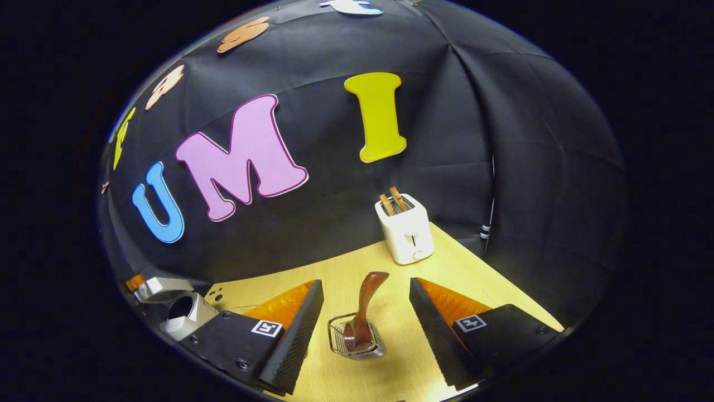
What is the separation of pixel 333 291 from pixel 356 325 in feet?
0.82

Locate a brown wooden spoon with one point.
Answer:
(363, 301)

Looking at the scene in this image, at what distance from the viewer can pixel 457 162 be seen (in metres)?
0.52

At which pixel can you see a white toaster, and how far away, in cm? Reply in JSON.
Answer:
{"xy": [405, 234], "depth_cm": 41.8}

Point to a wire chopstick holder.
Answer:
[357,341]

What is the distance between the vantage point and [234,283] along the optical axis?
594mm

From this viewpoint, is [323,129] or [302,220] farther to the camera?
[302,220]

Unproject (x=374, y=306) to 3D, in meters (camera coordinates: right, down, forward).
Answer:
(0.036, 0.263, 0.354)

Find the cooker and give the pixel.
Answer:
(187,319)

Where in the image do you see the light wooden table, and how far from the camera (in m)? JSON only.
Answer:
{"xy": [474, 268], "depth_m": 0.347}

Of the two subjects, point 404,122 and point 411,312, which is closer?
point 411,312

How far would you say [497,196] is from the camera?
1.603 feet

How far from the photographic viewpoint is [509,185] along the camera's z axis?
1.393 feet

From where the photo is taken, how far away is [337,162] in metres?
0.47

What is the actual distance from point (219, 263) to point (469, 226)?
1.00 metres

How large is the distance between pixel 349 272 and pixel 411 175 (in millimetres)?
404

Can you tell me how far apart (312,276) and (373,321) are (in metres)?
0.30

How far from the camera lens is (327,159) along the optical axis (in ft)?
1.52

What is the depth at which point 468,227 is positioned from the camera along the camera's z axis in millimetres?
593

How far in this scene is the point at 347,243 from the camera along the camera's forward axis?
0.60m

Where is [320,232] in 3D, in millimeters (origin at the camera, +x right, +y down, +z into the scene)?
(-122, 96, 561)

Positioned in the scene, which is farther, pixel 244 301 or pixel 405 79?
pixel 244 301
